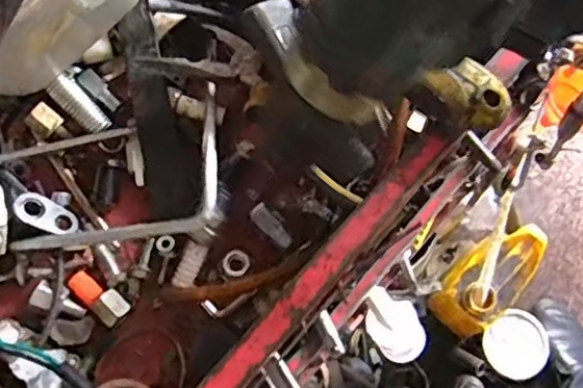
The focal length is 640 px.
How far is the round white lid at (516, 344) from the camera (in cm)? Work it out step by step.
Edges: (515, 308), (515, 381)
Physical size: about 13.4 cm
Apparent size = 381 - 308 = 73 px
Distance from the camera = focal length * physical size / apparent size = 640 * 13.4 / 73 = 117.5 cm
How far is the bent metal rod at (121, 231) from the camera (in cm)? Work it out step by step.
Edges: (11, 251), (215, 85)
Physical size: about 13.2 cm
Apparent size = sqrt((215 - 11)^2 + (251 - 85)^2) = 263 px
Distance from the camera = focal length * physical size / apparent size = 640 * 13.2 / 263 = 32.1 cm
